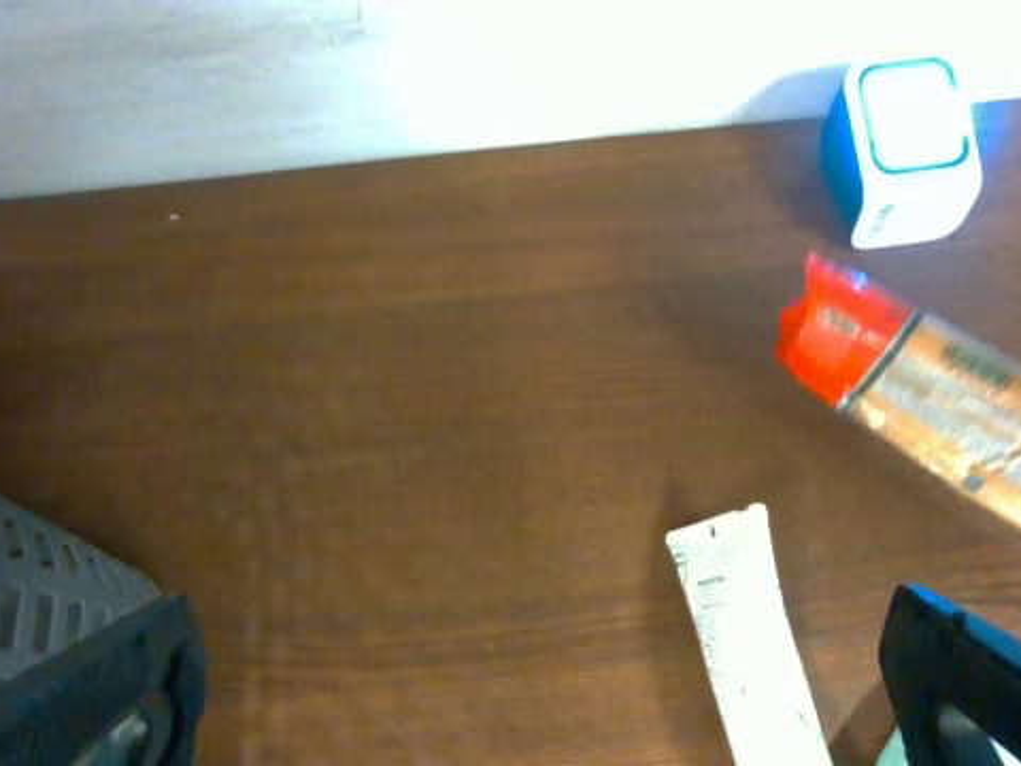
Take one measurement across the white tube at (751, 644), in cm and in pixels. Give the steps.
True span ~ 5.5 cm
Opposite edges: (704, 657), (791, 635)
Apparent span = sqrt((791 - 704)**2 + (657 - 635)**2) = 90 px
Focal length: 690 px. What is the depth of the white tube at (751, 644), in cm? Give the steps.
Depth = focal length * true span / apparent span = 690 * 5.5 / 90 = 42.2 cm
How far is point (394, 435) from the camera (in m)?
0.510
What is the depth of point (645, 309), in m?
0.543
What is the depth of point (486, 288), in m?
0.558
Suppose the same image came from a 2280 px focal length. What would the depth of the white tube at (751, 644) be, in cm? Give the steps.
Depth = focal length * true span / apparent span = 2280 * 5.5 / 90 = 139.3 cm
